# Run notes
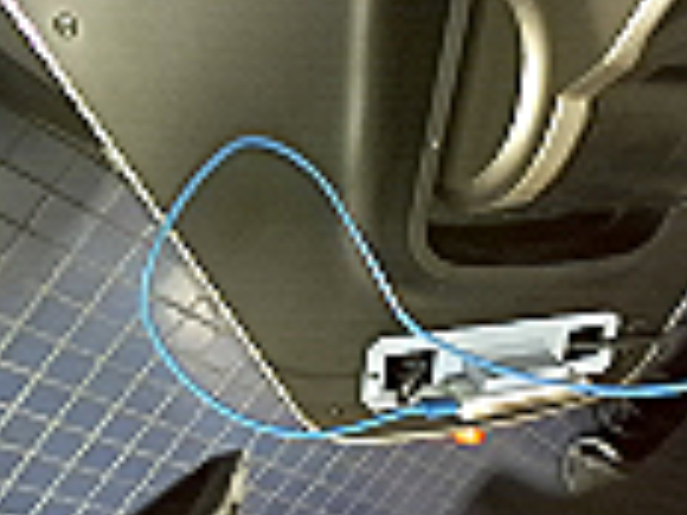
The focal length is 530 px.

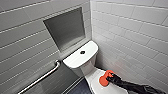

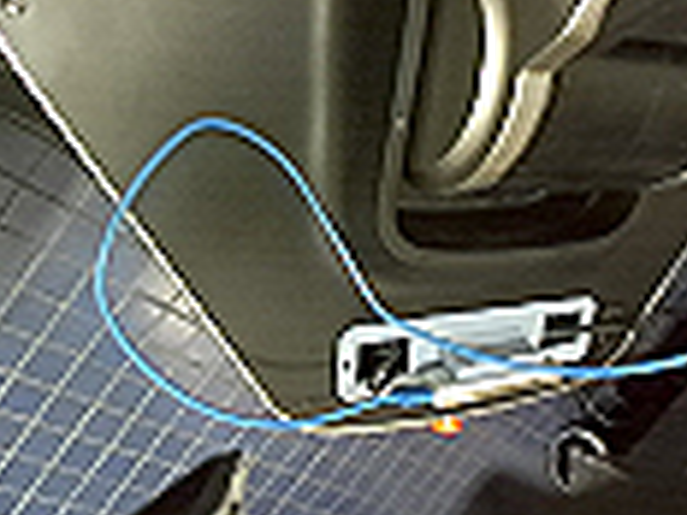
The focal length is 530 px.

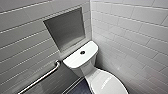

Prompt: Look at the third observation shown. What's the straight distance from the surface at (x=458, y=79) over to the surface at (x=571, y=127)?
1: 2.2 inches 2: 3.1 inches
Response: 1

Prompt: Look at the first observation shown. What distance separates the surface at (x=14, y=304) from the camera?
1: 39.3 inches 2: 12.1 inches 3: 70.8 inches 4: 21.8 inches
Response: 4

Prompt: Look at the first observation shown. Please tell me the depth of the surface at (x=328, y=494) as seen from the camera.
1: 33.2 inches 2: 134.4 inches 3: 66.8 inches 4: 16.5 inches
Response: 1

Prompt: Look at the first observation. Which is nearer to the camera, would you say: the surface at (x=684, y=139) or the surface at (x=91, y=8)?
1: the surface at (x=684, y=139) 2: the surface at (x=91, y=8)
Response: 2

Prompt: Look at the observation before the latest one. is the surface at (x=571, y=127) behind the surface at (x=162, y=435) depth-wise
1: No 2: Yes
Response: 1

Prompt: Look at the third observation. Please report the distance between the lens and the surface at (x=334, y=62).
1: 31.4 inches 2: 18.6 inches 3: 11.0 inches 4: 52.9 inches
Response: 3

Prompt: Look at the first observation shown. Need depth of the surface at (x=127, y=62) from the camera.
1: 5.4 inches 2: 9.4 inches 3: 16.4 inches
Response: 2

